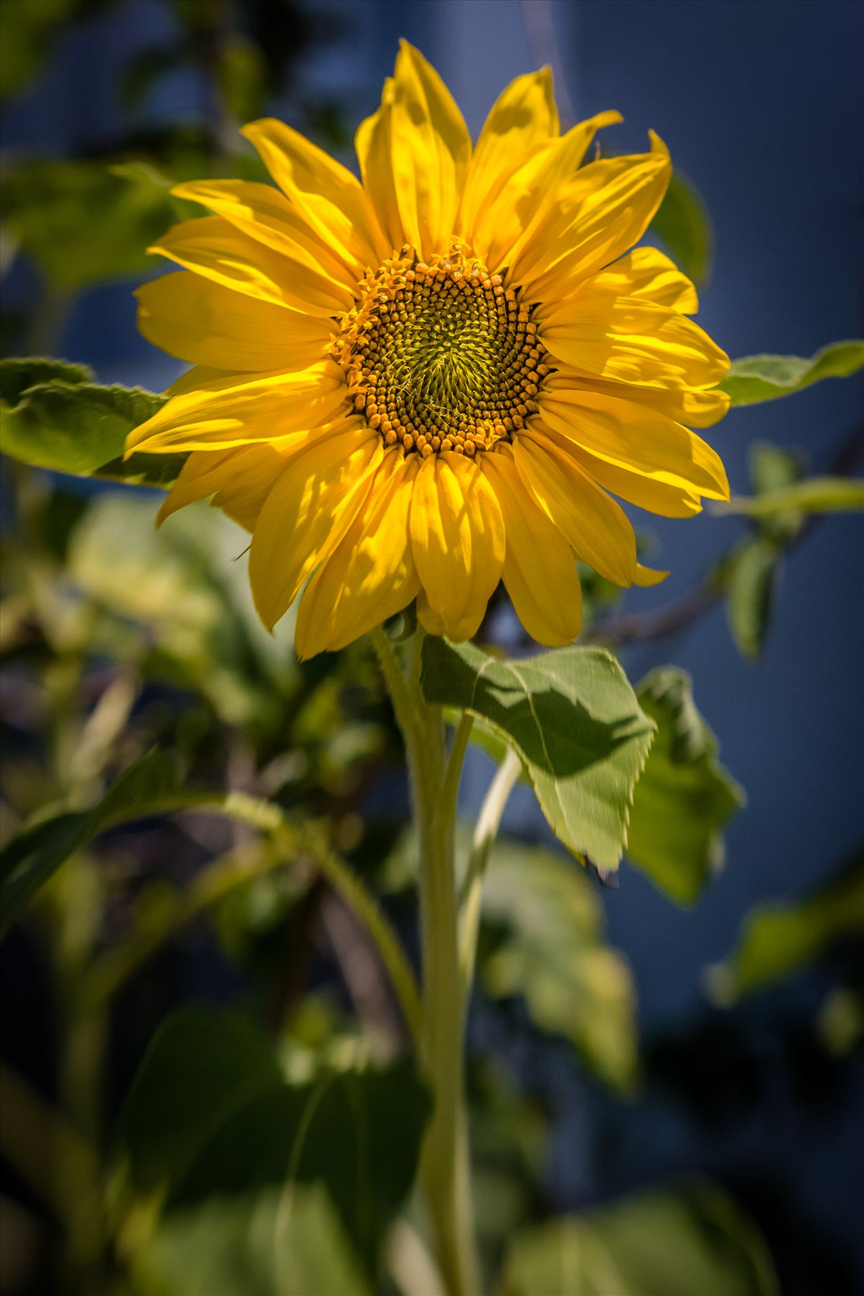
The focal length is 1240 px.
**By what amount is the green stem at (480, 859) deeper than the flower disc florets at (442, 354) (centimeters)? Answer in JSON.**
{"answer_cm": 5.9}

**How far away from the viewer does the yellow petal at (242, 412) sit (centimeters)? Answer in JSON.**
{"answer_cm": 27.0}

**Estimate how far from the lens the blurred green leaf at (270, 1126) is. Answer in centimeters. Answer in JSON.**
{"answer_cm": 35.0}

**How far is point (398, 459) from me, looking through this camera (centimeters)? Answer in JSON.**
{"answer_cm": 28.5}

**the depth at point (290, 460) (centimeters)? Answer in JSON.**
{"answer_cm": 27.7}

**In this photo, does point (681, 406) lie less than 57 centimeters from the point the shot was taken from? Answer in JSON.**
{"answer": true}

**Not the pixel distance, the real one: how far is the yellow petal at (242, 412) from the flower disc florets at (442, 354) (centimeters)? Answer in JSON.**
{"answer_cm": 5.9}

